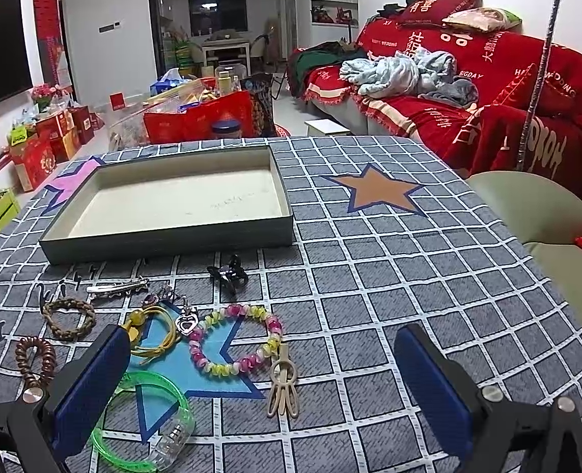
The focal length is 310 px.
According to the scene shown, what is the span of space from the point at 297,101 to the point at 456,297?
11.065 feet

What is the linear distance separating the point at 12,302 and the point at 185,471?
0.267 meters

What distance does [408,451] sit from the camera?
15.5cm

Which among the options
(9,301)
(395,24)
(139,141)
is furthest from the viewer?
(395,24)

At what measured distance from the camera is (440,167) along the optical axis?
49.8 cm

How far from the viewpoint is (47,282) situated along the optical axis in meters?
0.261

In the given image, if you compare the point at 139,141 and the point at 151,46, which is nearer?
the point at 139,141

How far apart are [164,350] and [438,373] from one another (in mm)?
199

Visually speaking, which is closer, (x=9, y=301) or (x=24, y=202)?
(x=9, y=301)

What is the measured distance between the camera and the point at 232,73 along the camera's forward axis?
1273 millimetres

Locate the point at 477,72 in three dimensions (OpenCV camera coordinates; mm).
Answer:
(1061, -898, 1337)

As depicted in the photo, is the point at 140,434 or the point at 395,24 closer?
the point at 140,434

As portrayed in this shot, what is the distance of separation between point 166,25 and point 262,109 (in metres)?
5.022

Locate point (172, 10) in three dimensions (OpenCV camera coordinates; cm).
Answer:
(-199.7, -407.1, 424.1)

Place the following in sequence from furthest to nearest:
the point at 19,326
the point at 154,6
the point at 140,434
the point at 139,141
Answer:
the point at 154,6, the point at 139,141, the point at 19,326, the point at 140,434

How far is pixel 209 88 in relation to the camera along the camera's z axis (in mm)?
1168

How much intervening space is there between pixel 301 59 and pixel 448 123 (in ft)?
6.474

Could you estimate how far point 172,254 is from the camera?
30.8 cm

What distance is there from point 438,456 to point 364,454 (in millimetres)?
51

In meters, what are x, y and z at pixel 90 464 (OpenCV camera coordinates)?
(-0.126, 0.150, 0.132)

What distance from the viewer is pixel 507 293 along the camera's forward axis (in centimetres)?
26.3

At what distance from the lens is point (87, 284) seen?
0.267 m

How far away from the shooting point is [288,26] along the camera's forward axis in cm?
471.0
